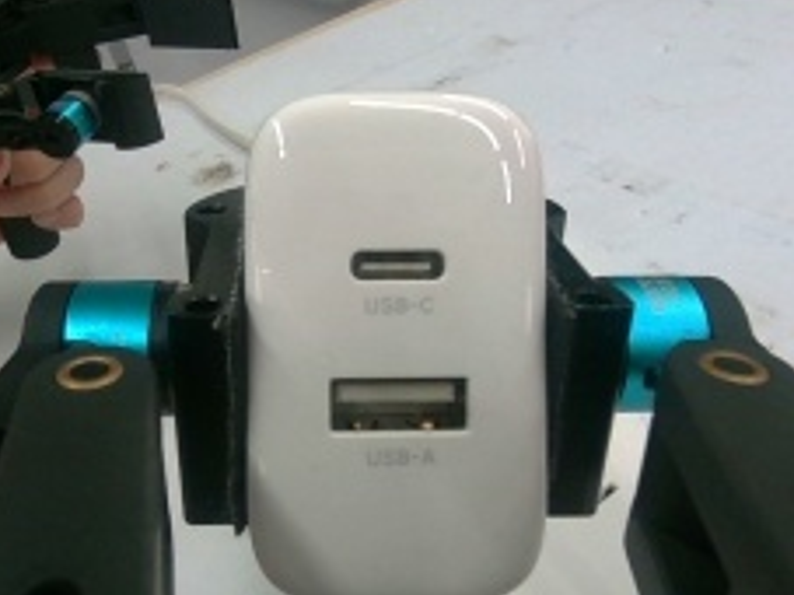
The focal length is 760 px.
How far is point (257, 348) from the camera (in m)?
0.090
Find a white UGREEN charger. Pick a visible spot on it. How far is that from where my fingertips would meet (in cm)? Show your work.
Where the fingertips would meet: at (367, 334), depth ≈ 11.2 cm
White UGREEN charger: at (393, 180), depth ≈ 8.9 cm
Ahead = object depth - fingertip depth = 8.9 - 11.2 = -2.3 cm
Right of the fingertips ≈ 0.1 cm
Down from the fingertips ≈ -1.9 cm
Straight-line distance = sqrt(ahead^2 + right^2 + down^2) = sqrt((-2.3)^2 + 0.1^2 + (-1.9)^2) = 3.0 cm
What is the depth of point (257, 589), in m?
0.212
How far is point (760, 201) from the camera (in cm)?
28.8
